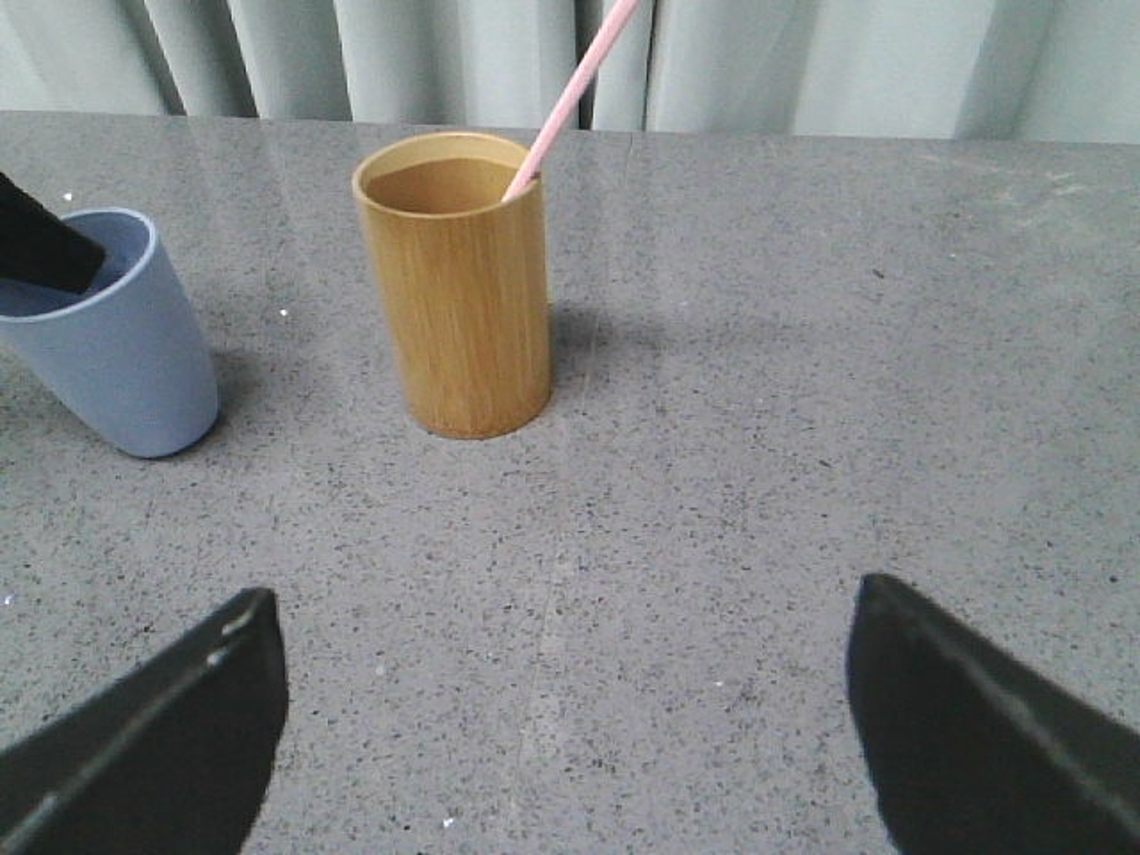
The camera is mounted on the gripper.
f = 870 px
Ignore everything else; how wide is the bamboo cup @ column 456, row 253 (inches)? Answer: The bamboo cup @ column 456, row 253: about 2.9 in.
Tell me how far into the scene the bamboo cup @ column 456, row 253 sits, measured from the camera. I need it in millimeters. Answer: Maybe 363 mm.
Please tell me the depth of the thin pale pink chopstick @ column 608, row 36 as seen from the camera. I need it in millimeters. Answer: The camera is 333 mm from the thin pale pink chopstick @ column 608, row 36.
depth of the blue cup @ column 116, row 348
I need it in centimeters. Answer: It's roughly 37.7 cm from the lens.
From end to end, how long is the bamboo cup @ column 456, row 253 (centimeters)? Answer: I'd put the bamboo cup @ column 456, row 253 at 14.4 cm.
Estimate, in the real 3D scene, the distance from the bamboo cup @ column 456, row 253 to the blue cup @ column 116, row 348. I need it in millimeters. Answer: ~152 mm
